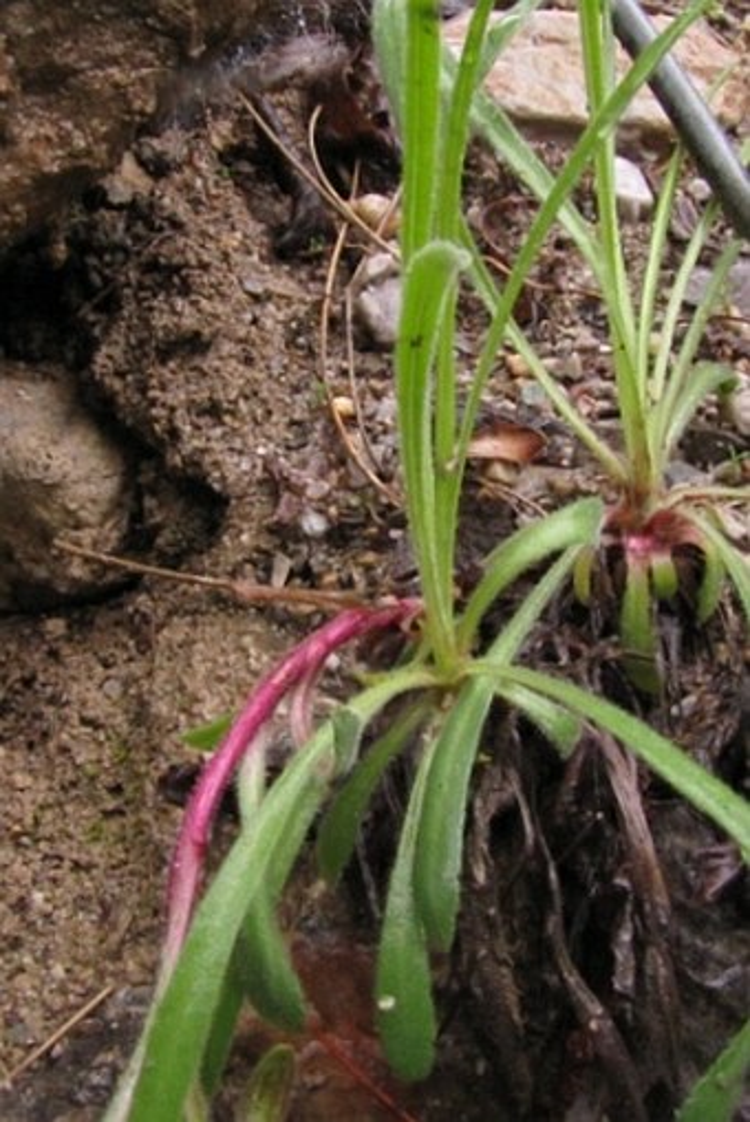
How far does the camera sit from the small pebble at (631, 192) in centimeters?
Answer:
51.7 centimeters.
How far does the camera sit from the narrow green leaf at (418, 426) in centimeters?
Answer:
38.9 centimeters.
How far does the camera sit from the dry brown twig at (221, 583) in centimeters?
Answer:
44.2 centimeters.
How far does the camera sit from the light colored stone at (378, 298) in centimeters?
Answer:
48.8 centimeters.
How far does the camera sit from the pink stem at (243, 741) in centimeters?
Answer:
40.0 centimeters.
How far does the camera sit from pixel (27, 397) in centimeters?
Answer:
47.1 centimeters.
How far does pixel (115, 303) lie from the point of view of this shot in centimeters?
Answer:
The depth is 48.0 centimeters.
